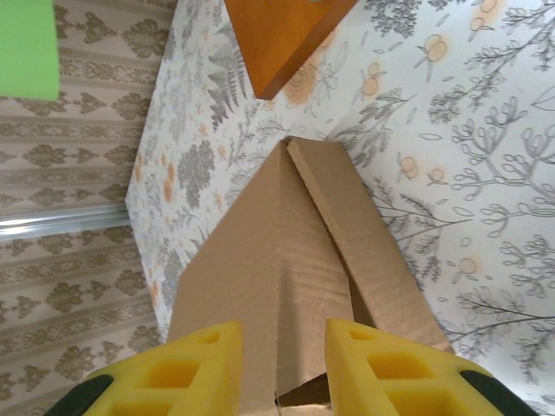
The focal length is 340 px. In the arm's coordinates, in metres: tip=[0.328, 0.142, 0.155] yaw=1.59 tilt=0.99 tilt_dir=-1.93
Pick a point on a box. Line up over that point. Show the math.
Box: pixel (303, 253)
Going straight down, the gripper lands at: (505, 253)
Gap right in the image ~ -0.068 m
Gap up in the image ~ 0.000 m
Image right, in the arm's axes = (cos(yaw), sin(yaw)) = (cos(1.59), sin(1.59)) = (-0.019, 1.000)
Image up, in the arm's axes = (-sin(yaw), cos(yaw)) = (-1.000, -0.019)
Move = gap right * image right + gap up * image up = -0.068 * (-0.019, 1.000) + 0.000 * (-1.000, -0.019) = (0.001, -0.068) m
Target = tip + move = (0.328, 0.142) + (0.001, -0.068) = (0.329, 0.074) m
Distance to move = sqrt(0.001**2 + (-0.068)**2) = 0.068 m
Already lined up (within 0.02 m)? 0.068 >= 0.02, so no
